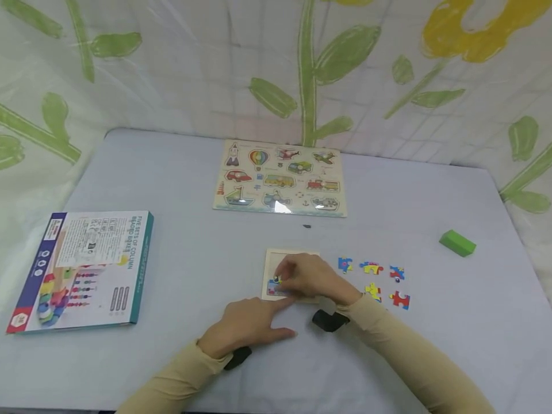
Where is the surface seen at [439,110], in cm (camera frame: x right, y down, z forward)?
(34.8, -22.7, 56.4)

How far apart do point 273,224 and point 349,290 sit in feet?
0.750

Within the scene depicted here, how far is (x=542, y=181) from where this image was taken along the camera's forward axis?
0.570 meters

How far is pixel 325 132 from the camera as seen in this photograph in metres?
0.642

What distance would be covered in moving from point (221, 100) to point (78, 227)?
381 mm

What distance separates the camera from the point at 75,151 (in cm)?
57.7

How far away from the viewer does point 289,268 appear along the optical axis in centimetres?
50.8

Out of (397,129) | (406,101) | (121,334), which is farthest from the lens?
(397,129)

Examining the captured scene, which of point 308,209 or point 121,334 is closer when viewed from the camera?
point 121,334

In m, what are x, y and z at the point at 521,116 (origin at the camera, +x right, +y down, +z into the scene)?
(0.532, -0.219, 0.568)

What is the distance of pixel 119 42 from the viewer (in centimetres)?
48.0

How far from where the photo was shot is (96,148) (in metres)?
0.637

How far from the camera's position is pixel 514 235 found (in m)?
0.609

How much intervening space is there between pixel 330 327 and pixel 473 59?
56.1 cm

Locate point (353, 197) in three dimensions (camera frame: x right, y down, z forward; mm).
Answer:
(184, -26, 634)

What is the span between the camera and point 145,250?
0.509 m

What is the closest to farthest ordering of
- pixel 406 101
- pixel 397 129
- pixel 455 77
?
pixel 455 77, pixel 406 101, pixel 397 129

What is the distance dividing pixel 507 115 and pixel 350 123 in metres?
0.333

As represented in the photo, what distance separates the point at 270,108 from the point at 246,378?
22.02 inches

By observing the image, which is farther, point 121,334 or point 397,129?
point 397,129

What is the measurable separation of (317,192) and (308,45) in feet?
1.048

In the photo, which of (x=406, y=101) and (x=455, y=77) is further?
(x=406, y=101)

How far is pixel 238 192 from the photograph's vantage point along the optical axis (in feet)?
1.993
